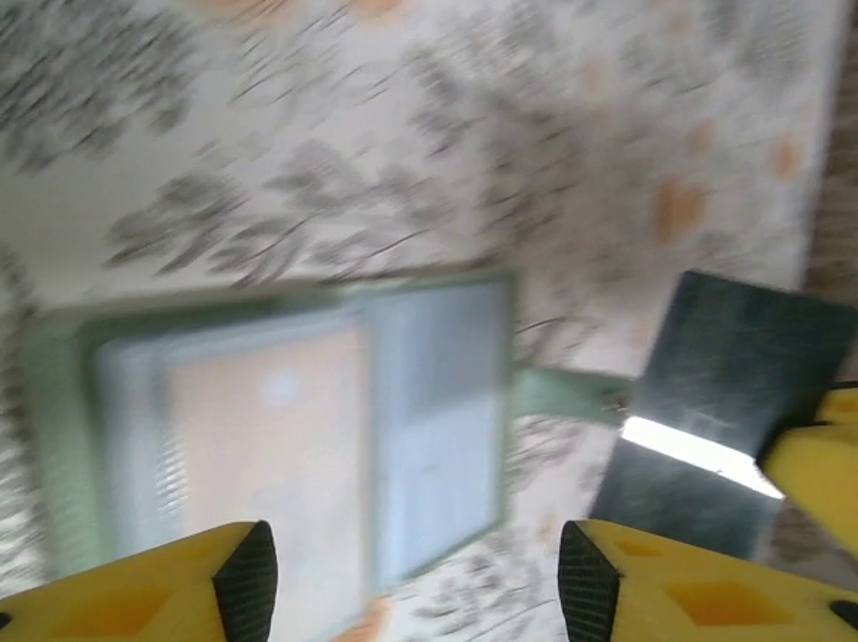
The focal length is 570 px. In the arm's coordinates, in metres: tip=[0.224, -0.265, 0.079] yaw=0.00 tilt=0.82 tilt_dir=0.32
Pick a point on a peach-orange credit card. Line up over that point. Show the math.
Peach-orange credit card: at (270, 426)
Going straight down, the gripper lands at: (218, 438)
Offset right in the image ≈ 0.014 m
Offset up in the image ≈ -0.001 m
Image right, in the arm's axes = (cos(yaw), sin(yaw)) = (cos(0.00), sin(0.00)) = (1.000, 0.000)
Image up, in the arm's axes = (-sin(yaw), cos(yaw)) = (0.000, 1.000)
Move = offset right * image right + offset up * image up = 0.014 * (1.000, 0.000) + (-0.001) * (0.000, 1.000) = (0.014, -0.001) m
Goal = tip + move = (0.224, -0.265) + (0.014, -0.001) = (0.238, -0.266) m
Length of the move = sqrt(0.014^2 + (-0.001)^2) = 0.014 m
Lined up before the move (within 0.02 m)? 0.014 < 0.02, so yes
